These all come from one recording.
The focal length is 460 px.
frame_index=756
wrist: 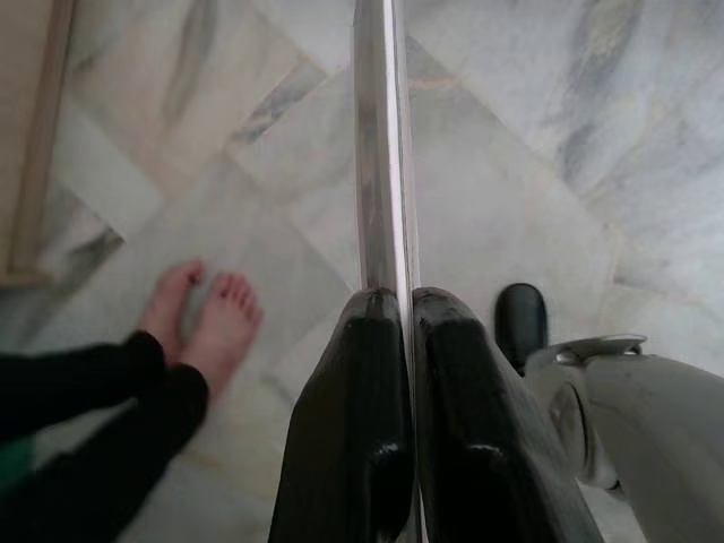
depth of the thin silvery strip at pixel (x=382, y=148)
100 millimeters.
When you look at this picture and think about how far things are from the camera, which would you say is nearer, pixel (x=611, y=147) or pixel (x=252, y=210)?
Pixel (x=611, y=147).
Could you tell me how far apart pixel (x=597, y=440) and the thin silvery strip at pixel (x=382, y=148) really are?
256 millimeters.
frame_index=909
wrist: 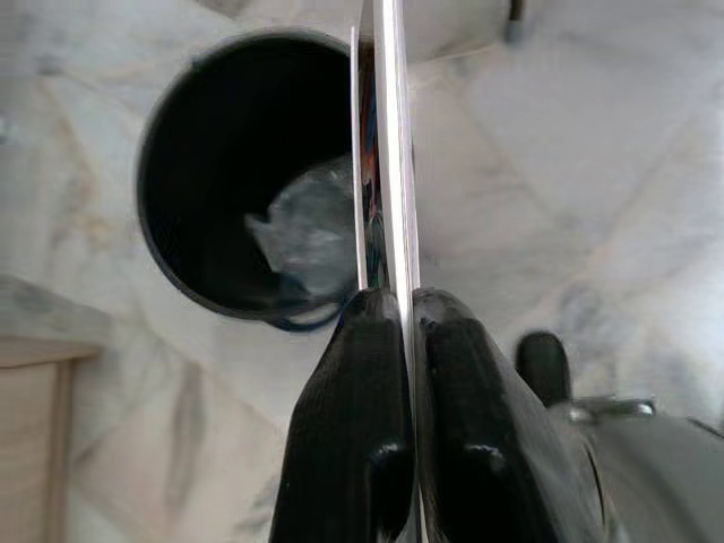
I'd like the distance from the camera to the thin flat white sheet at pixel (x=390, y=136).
103 millimeters.
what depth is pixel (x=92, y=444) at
840 millimeters.
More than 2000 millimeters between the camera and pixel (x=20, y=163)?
No.
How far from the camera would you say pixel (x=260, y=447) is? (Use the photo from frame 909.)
745 millimeters.
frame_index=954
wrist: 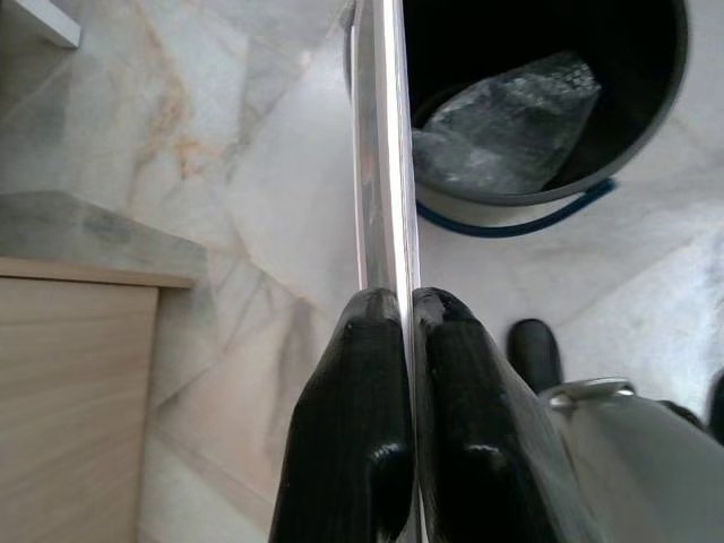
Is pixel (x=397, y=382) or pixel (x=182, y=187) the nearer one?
Pixel (x=397, y=382).
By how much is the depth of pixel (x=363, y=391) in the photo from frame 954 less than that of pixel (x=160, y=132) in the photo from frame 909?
420 millimeters.
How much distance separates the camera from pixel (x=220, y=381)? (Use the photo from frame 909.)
774 millimeters.
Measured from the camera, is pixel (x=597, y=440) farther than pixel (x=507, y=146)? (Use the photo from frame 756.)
No.
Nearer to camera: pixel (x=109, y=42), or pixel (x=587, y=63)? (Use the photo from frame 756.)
Pixel (x=587, y=63).
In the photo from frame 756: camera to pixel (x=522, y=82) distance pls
672 millimeters.
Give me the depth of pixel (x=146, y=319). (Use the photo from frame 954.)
648 millimeters.
